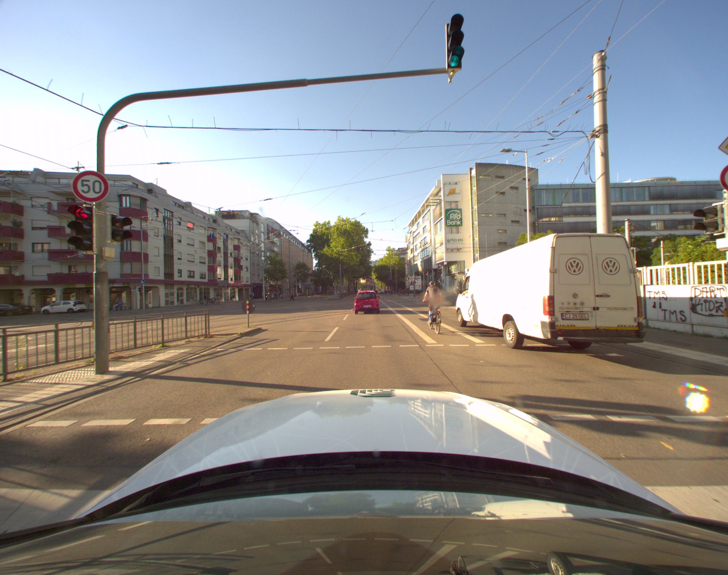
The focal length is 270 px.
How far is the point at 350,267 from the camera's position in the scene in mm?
56303

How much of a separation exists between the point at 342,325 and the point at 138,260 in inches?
1465

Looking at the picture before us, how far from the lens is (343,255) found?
5511 centimetres

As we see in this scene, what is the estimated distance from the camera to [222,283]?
50.6 m

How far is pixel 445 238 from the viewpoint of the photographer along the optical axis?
188 ft

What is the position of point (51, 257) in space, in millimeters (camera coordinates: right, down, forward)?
(-37382, -3280, 32028)

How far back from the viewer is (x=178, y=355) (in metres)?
6.31

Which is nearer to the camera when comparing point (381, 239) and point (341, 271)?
point (381, 239)

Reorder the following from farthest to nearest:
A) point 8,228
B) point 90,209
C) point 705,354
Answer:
1. point 8,228
2. point 705,354
3. point 90,209

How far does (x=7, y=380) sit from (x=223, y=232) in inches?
2343

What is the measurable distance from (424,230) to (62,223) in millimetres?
70976

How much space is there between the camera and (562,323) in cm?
512

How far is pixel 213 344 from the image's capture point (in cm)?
769

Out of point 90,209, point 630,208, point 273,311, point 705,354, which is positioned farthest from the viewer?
point 630,208

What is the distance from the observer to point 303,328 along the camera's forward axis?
35.1ft

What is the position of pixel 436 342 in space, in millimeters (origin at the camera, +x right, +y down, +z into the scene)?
(1785, 1478, 7168)

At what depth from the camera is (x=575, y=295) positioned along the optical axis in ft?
17.2

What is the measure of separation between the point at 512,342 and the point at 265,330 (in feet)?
27.6

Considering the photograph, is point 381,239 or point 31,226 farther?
point 31,226

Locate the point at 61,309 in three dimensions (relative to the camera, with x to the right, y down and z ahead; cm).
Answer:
(-3565, 270, 3161)

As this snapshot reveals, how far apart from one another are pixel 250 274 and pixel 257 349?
70.9 meters

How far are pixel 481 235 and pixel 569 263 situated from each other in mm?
51179
